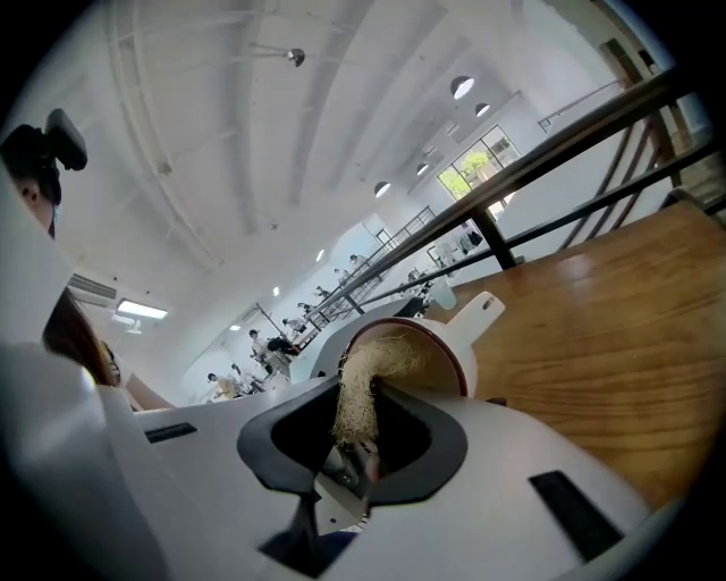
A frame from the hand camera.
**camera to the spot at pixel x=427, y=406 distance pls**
~65 mm.

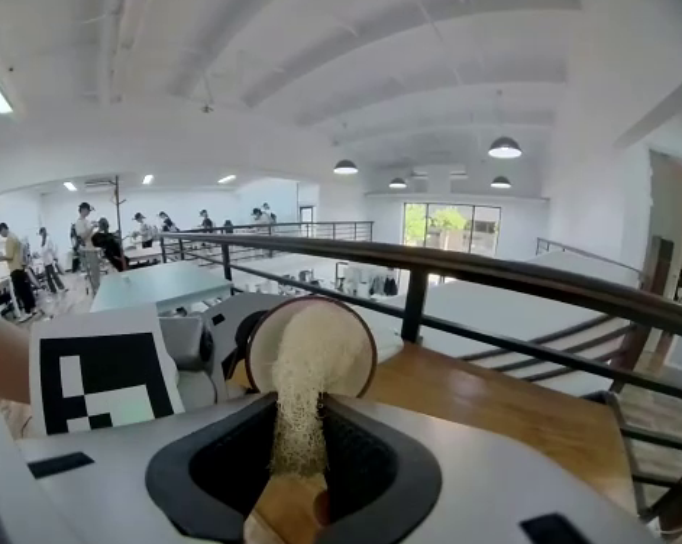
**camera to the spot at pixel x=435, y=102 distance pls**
~3179 mm.

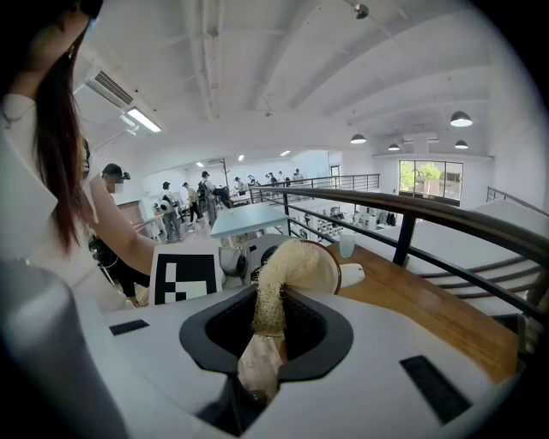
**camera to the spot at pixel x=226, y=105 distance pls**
~2512 mm.

